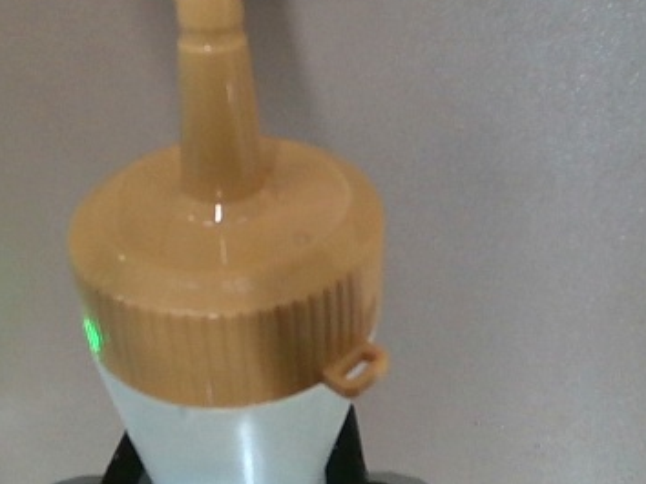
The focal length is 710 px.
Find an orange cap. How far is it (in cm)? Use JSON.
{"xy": [225, 254], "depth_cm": 10.5}
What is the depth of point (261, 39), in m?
0.327
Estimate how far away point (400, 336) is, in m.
0.415
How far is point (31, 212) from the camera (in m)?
0.417
